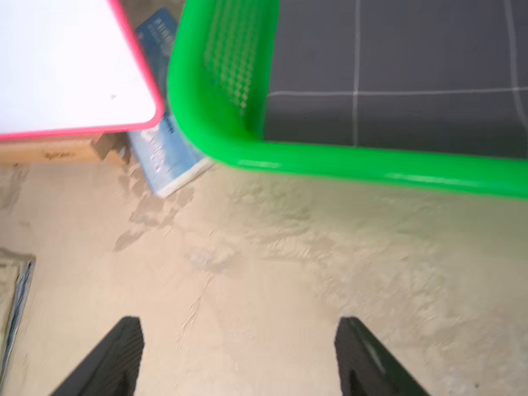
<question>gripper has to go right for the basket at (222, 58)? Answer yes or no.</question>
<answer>No</answer>
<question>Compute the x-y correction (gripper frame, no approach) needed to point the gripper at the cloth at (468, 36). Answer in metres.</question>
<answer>Right: 0.171 metres; up: 0.075 metres</answer>
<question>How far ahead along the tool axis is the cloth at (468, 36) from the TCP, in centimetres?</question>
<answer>Approx. 17.5 centimetres</answer>
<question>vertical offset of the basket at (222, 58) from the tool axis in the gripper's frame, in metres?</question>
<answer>Up: 0.061 metres</answer>
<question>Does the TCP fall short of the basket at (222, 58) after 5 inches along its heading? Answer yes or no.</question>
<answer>Yes</answer>
